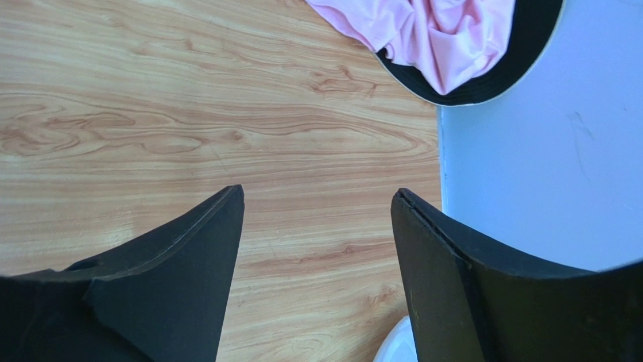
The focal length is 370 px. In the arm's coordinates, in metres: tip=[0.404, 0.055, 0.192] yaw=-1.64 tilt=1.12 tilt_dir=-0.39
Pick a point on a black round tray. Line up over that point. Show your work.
Black round tray: pixel (546, 0)
Spot straight below the gripper: (199, 202)
Gap right in the picture ≈ 0.348 m
Gap up in the picture ≈ 0.225 m
Picture right, in the arm's axes = (cos(yaw), sin(yaw)) = (cos(-1.64), sin(-1.64)) = (-0.069, -0.998)
Picture up, in the arm's axes = (-sin(yaw), cos(yaw)) = (0.998, -0.069)
Move = gap right * picture right + gap up * picture up = 0.348 * (-0.069, -0.998) + 0.225 * (0.998, -0.069) = (0.201, -0.363) m
Goal = tip + move = (0.404, 0.055) + (0.201, -0.363) = (0.605, -0.308) m
Distance to move = sqrt(0.201^2 + (-0.363)^2) = 0.415 m
Lined up before the move (within 0.02 m)? 0.415 >= 0.02, so no
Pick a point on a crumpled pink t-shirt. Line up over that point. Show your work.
Crumpled pink t-shirt: pixel (412, 0)
Spot straight below the gripper: (199, 202)
Gap right in the picture ≈ 0.190 m
Gap up in the picture ≈ 0.204 m
Picture right, in the arm's axes = (cos(yaw), sin(yaw)) = (cos(-1.64), sin(-1.64)) = (-0.069, -0.998)
Picture up, in the arm's axes = (-sin(yaw), cos(yaw)) = (0.998, -0.069)
Move = gap right * picture right + gap up * picture up = 0.190 * (-0.069, -0.998) + 0.204 * (0.998, -0.069) = (0.190, -0.204) m
Goal = tip + move = (0.404, 0.055) + (0.190, -0.204) = (0.594, -0.149) m
Distance to move = sqrt(0.190^2 + (-0.204)^2) = 0.279 m
Lined up before the move (within 0.02 m)? 0.279 >= 0.02, so no
